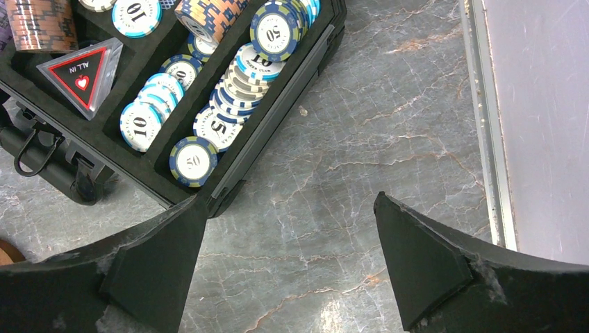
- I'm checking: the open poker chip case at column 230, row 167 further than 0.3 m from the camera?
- nope
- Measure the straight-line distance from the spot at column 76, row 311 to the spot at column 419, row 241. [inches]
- roughly 3.7 in
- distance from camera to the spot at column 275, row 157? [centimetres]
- roughly 27.0 cm
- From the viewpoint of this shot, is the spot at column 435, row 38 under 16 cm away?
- nope
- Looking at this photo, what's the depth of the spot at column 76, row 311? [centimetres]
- roughly 6.2 cm
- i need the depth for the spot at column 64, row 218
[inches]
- roughly 11.0 in
